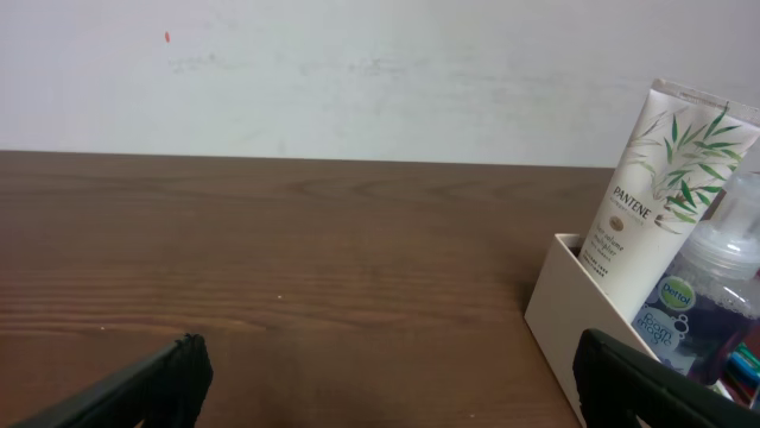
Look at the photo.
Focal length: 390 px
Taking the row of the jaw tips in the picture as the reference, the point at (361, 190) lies above it.
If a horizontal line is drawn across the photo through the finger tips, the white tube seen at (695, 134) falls above it.
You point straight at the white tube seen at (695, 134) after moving 6.9 inches to the right and 0.7 inches up.
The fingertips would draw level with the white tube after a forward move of 5.5 inches.
